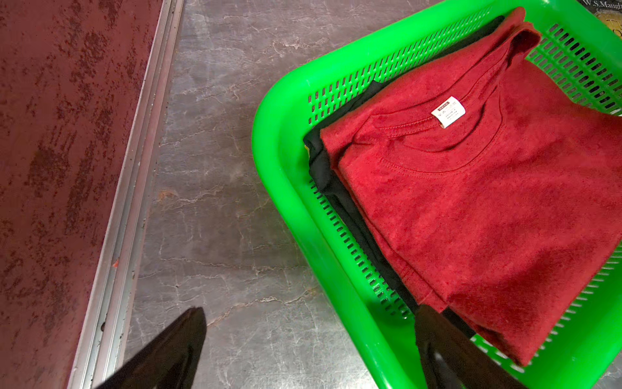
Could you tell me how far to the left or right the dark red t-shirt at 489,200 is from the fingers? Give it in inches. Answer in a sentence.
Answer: The side offset from the fingertips to the dark red t-shirt at 489,200 works out to 6.8 inches right.
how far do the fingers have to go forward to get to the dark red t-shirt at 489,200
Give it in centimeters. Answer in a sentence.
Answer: Measured along the approach axis, the fingertips are short of the dark red t-shirt at 489,200 by 12.1 centimeters.
